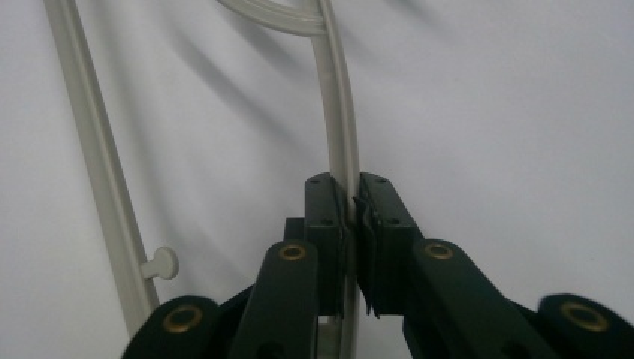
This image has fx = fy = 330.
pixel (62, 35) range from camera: 13.6 cm.
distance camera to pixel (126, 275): 9.1 cm.
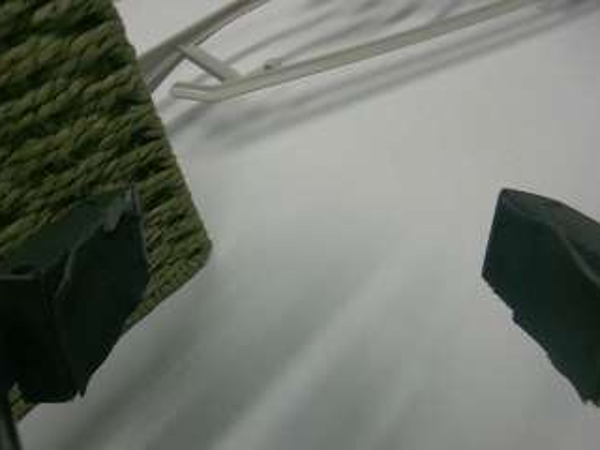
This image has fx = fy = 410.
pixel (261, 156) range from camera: 21.8 cm.
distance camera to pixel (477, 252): 16.5 cm.
